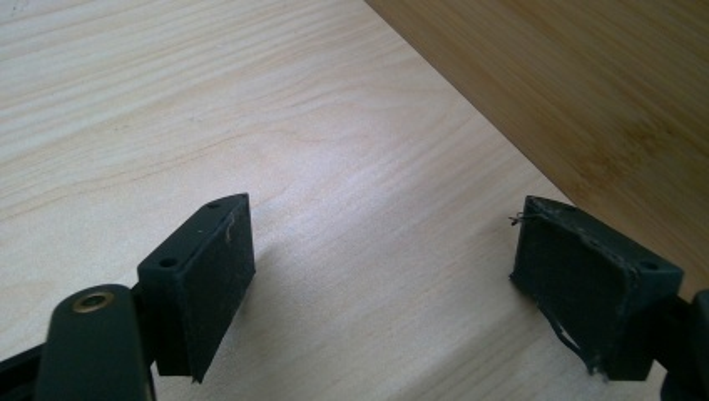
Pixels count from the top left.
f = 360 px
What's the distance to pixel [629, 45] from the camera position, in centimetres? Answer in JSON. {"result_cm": 7.8}
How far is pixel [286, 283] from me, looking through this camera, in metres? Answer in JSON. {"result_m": 0.100}
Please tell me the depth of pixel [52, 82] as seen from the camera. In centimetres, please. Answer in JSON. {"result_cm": 13.8}
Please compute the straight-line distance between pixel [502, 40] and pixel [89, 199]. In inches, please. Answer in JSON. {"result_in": 5.3}
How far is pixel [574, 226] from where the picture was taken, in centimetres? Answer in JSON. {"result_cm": 7.3}
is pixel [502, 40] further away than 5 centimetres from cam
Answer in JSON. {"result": true}
